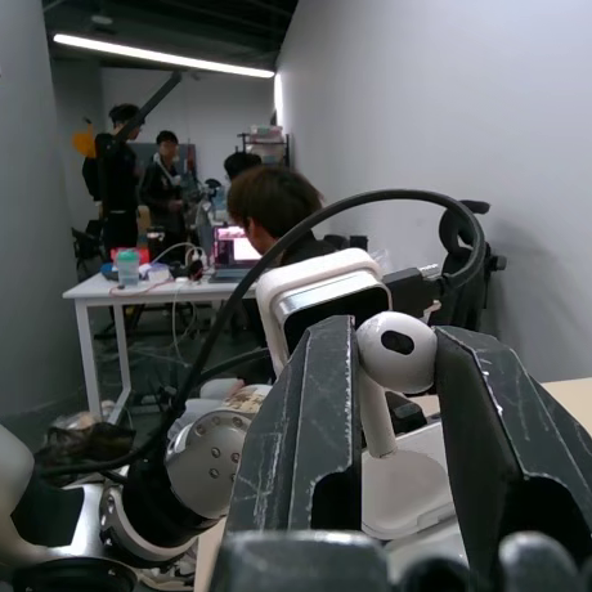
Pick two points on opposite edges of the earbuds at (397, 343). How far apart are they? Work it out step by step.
Physical size ≈ 1.6 cm
Edges: (397, 312), (397, 391)
Size in pixels = 391 - 312 = 79 px
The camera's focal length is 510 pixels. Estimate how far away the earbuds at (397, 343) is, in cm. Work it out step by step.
Distance = focal length · physical size / size in pixels = 510 · 1.6 / 79 = 10.3 cm
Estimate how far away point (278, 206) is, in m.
1.163
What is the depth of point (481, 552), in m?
0.069
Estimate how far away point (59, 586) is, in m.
0.284
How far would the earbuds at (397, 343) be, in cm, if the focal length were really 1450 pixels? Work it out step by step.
Distance = focal length · physical size / size in pixels = 1450 · 1.6 / 79 = 29.4 cm
